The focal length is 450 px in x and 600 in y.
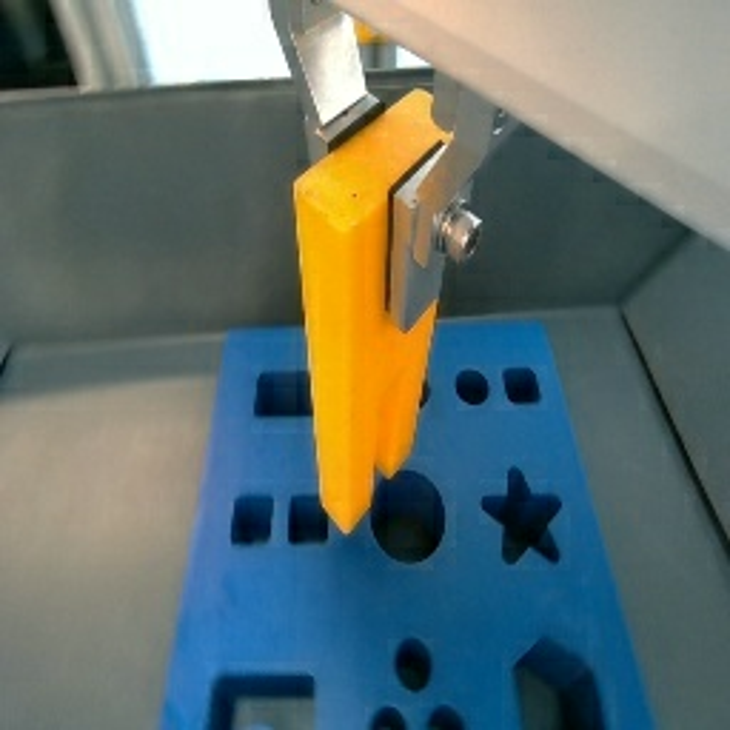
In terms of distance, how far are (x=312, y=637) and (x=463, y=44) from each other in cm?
21.0

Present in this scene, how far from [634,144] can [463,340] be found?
252 millimetres

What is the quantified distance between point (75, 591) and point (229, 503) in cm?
12.1

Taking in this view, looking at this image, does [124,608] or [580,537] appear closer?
[580,537]

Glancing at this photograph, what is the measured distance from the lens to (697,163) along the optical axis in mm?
61

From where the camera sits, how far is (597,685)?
0.689 ft

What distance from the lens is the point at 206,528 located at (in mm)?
251

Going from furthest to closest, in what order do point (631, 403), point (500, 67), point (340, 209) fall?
point (631, 403) → point (340, 209) → point (500, 67)

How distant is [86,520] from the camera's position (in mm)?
307

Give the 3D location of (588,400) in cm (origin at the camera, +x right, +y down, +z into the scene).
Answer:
(18.2, 2.1, 34.8)

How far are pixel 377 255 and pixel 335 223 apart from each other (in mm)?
18

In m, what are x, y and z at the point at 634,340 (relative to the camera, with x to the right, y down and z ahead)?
(0.237, -0.015, 0.376)

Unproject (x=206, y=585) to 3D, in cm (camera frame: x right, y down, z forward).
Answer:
(-8.0, 8.8, 23.6)

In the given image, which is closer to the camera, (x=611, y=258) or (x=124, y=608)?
(x=124, y=608)

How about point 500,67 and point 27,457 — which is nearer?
point 500,67

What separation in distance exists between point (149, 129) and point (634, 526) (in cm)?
39.2

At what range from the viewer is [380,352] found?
0.163 meters

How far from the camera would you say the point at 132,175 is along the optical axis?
12.69 inches

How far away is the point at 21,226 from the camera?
331mm

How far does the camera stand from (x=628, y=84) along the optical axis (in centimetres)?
6.2

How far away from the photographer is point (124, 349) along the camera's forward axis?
381 mm

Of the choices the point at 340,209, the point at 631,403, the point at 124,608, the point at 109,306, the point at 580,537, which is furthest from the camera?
the point at 109,306

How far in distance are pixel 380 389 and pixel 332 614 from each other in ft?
0.343
